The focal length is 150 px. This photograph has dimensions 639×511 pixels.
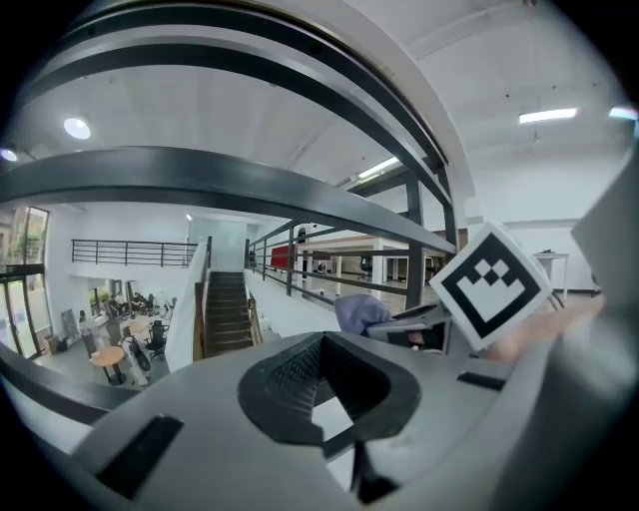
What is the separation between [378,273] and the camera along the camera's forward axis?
110.1 cm

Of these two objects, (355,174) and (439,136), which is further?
(355,174)

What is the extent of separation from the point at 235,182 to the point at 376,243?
1.075 metres

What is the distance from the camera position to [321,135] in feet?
10.083

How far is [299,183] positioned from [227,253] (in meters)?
8.027

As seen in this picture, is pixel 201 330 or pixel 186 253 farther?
pixel 186 253

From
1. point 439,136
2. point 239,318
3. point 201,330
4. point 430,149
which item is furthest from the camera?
point 239,318

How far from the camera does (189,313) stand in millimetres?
2337

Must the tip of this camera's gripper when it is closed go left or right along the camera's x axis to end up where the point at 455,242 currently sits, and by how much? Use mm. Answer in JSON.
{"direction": "right", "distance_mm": 486}

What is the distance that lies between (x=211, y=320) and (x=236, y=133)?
5071mm

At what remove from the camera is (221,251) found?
21.429ft

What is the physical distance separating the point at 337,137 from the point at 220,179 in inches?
164.14

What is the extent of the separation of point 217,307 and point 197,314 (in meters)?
0.962

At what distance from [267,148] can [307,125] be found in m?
1.457

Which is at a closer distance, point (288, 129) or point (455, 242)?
point (455, 242)

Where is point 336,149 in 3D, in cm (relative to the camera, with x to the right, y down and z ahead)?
(38.6, -295.7, 356.8)

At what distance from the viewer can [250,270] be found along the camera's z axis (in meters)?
4.976

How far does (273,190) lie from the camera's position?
0.155m

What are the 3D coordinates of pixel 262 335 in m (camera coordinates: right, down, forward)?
(-1.414, 1.816, 3.176)

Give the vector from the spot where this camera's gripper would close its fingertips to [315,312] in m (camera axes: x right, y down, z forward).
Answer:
(-0.075, 0.423, 1.164)

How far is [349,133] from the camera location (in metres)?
2.960

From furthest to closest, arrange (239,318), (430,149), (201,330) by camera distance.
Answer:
(239,318)
(201,330)
(430,149)

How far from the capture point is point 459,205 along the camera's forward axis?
3.093 metres

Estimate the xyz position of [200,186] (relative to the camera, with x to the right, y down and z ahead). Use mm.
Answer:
(-158, -93, 153)

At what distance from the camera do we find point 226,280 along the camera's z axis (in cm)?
478.0

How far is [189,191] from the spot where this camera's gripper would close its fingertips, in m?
0.237

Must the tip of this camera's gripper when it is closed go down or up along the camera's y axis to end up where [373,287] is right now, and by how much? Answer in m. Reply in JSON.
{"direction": "down", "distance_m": 0.105}
